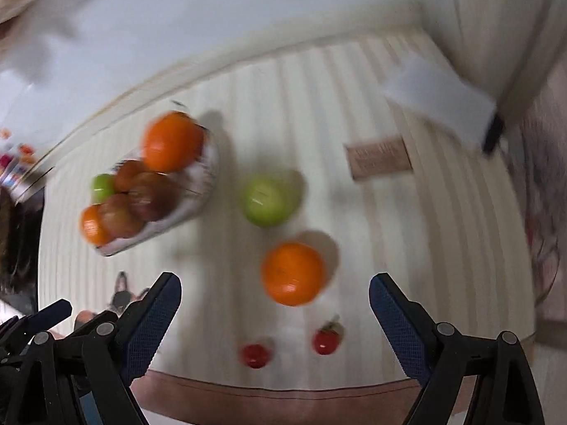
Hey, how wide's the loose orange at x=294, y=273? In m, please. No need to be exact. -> Approx. 0.06 m
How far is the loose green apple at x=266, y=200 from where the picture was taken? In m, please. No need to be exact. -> Approx. 0.25 m
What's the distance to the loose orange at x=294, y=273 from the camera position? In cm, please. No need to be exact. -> Approx. 22 cm
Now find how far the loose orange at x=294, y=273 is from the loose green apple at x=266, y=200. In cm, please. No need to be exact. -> Approx. 7 cm
